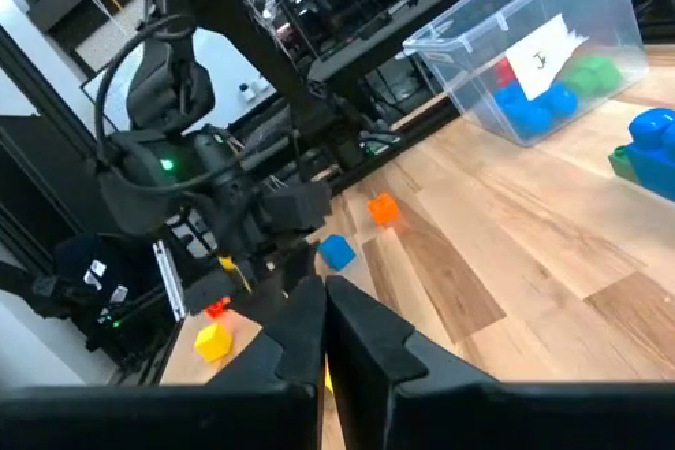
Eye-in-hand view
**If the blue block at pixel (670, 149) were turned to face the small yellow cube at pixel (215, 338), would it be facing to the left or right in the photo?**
Left

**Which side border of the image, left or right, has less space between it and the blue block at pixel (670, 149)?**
Right

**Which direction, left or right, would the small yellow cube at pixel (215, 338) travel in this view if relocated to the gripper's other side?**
Right

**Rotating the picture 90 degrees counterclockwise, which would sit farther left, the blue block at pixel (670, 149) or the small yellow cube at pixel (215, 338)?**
The blue block

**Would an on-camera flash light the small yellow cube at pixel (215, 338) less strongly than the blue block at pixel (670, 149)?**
Yes

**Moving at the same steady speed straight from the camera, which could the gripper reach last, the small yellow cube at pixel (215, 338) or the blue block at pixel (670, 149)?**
The small yellow cube

